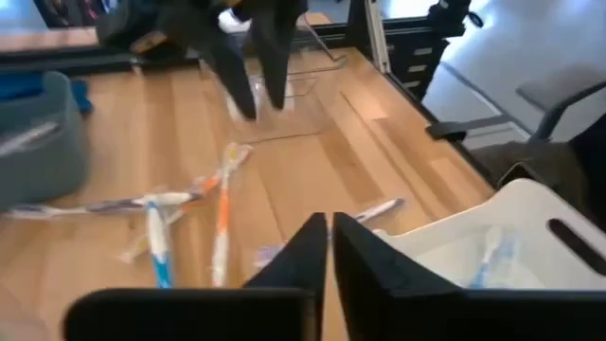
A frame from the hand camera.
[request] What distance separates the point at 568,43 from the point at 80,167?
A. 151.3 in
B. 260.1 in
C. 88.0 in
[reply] A. 151.3 in
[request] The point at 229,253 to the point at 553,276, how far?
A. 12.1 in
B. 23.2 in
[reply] A. 12.1 in
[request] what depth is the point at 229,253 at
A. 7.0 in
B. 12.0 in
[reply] B. 12.0 in
